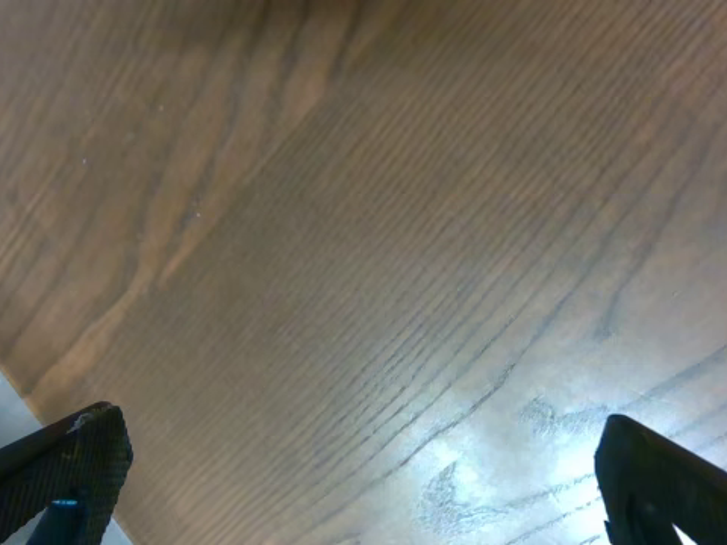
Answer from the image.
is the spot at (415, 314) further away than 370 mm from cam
No.
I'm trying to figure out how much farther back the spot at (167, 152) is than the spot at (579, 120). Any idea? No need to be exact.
39 mm.
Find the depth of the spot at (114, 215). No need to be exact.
277 mm.
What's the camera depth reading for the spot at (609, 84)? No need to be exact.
219 mm.
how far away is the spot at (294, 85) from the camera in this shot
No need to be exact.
245 mm.
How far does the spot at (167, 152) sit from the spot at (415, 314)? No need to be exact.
159 mm.
